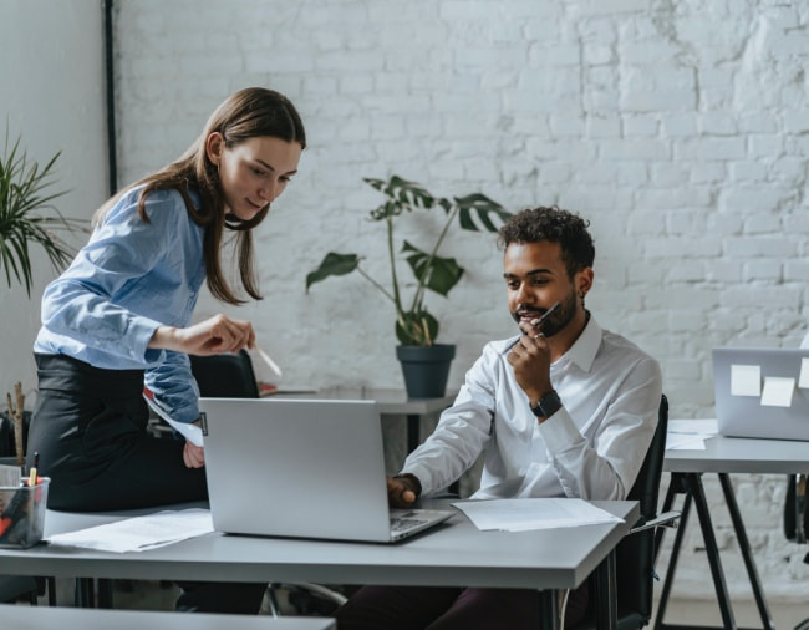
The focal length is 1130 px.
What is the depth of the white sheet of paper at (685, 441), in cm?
289.4
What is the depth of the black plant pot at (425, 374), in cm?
402.3
